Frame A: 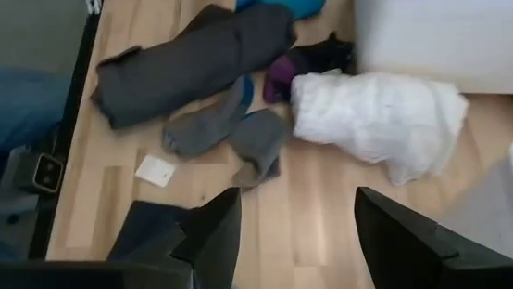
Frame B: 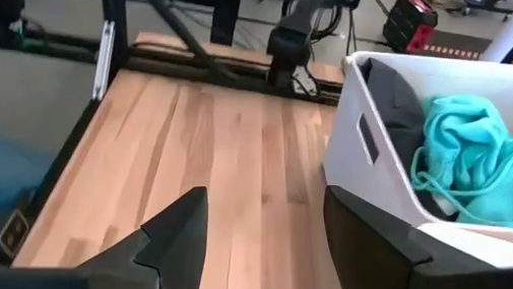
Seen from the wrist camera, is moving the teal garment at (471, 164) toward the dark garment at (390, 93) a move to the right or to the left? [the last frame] Left.
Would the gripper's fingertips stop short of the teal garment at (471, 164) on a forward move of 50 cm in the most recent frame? No.
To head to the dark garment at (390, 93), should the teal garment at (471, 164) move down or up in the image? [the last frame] Up.
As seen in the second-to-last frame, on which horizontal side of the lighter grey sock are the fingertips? Right.
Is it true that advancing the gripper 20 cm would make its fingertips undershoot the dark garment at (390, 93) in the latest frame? Yes.
